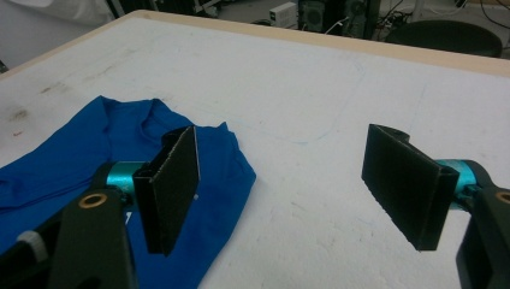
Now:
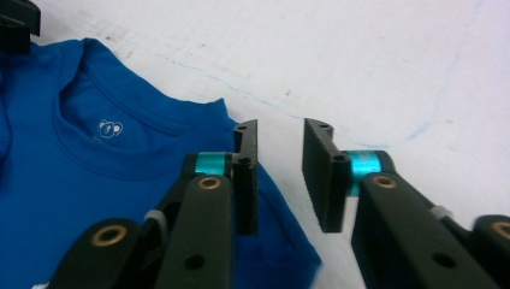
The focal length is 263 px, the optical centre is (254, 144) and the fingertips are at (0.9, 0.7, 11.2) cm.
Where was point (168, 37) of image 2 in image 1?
[197, 98]
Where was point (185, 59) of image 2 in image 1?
[207, 108]
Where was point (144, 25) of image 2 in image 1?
[183, 93]
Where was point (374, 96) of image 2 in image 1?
[303, 122]
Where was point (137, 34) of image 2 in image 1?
[179, 97]
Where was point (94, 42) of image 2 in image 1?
[157, 101]
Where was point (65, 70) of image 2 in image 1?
[142, 114]
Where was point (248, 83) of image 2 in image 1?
[240, 119]
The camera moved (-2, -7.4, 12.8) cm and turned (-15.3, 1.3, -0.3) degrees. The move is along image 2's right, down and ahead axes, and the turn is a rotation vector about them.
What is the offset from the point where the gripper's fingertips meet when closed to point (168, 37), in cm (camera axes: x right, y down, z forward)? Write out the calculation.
In image 1: (197, 98)
Lens distortion: small
Corrected for the turn = (197, 98) rotated by (15.3, -1.3, 0.3) degrees = (186, 19)
Shift in x = 186 - 168 = 18 px
Pixels from centre = 186 - 254 = -68 px
Depth = (focal length * move right - pixels from centre * move ahead) / shift = (263 * (-2) - (-68) * 12.8) / 18 = (-526 - (-870.4)) / 18 = 344.4 / 18 = 19.1 cm
Right of the camera = (x - centre x) * depth / focal length = (168 - 254) * 19.1 / 263 = -6.2 cm
Down from the camera = (y - centre y) * depth / focal length = (37 - 144) * 19.1 / 263 = -7.8 cm
From the fingertips = (right, down, depth) - fingertips = (-6.2, -7.8, 19.1) - (0.9, 0.7, 11.2) = (-7.1, -8.5, 7.9) cm
Between the fingers? no
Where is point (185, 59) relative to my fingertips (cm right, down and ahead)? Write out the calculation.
In image 1: (207, 108)
Lens distortion: small
Corrected for the turn = (207, 108) rotated by (15.3, -1.3, 0.3) degrees = (197, 31)
Shift in y = 31 - 59 = -28 px
Pixels from centre = 31 - 144 = -113 px
Depth = (focal length * move down - pixels from centre * move ahead) / shift = (263 * (-7.4) - (-113) * 12.8) / (-28) = (-1946.2 - (-1446.4)) / (-28) = -499.8 / (-28) = 17.9 cm
Right of the camera = (x - centre x) * depth / focal length = (185 - 254) * 17.9 / 263 = -4.7 cm
Down from the camera = (y - centre y) * depth / focal length = (59 - 144) * 17.9 / 263 = -5.8 cm
From the fingertips = (right, down, depth) - fingertips = (-4.7, -5.8, 17.9) - (0.9, 0.7, 11.2) = (-5.6, -6.5, 6.7) cm
Between the fingers? no
